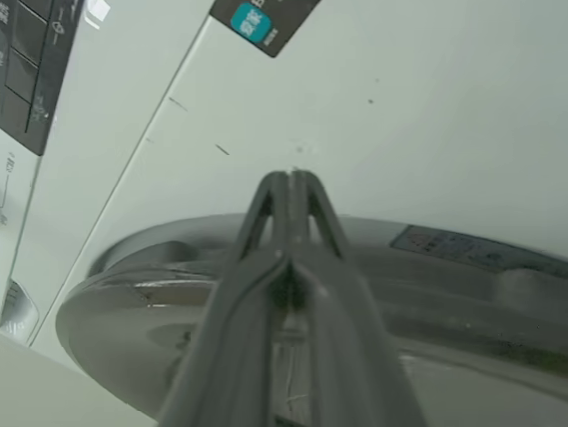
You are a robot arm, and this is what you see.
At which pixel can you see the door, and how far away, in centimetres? (546, 363), 19.1 cm
